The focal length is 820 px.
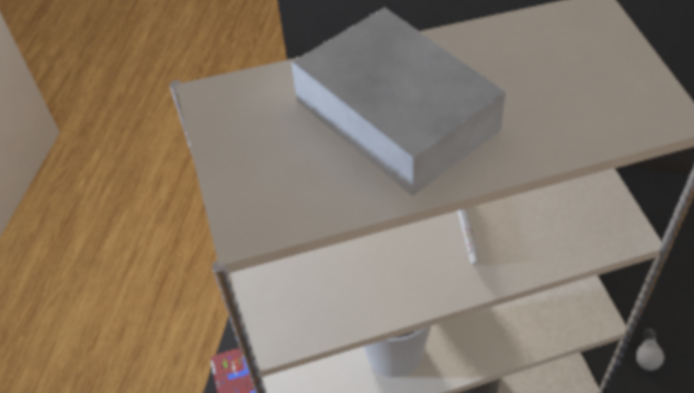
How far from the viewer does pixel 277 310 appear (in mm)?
778

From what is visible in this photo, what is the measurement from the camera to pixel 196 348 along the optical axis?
216.9 cm

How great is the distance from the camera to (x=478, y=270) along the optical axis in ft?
2.592

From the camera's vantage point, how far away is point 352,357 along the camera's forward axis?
933 millimetres

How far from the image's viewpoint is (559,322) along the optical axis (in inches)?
37.03

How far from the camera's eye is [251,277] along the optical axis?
80.3cm

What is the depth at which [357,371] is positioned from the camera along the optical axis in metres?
0.922

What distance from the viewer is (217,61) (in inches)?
112.12

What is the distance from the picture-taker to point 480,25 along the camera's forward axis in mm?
754

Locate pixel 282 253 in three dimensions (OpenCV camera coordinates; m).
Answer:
(-0.046, 0.042, 0.615)
